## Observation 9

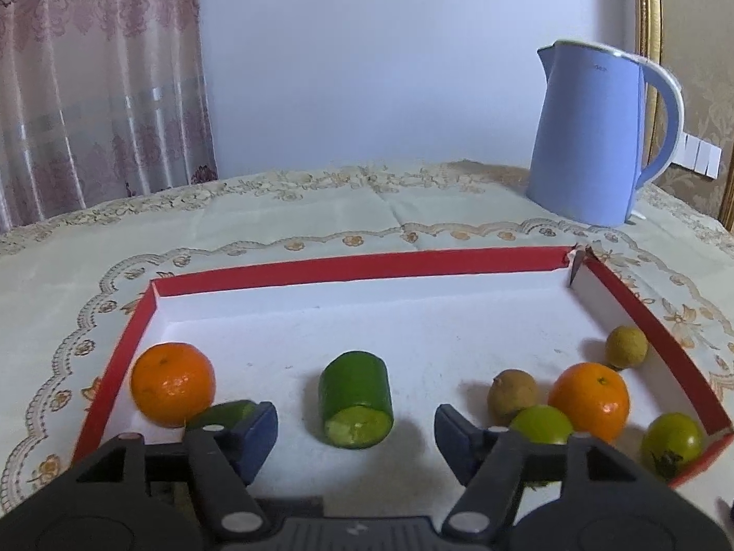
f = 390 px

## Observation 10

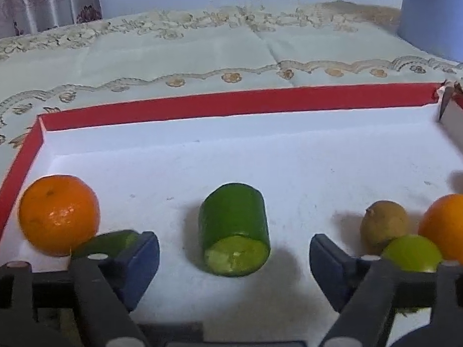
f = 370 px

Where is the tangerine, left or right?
left

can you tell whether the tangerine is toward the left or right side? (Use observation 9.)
left

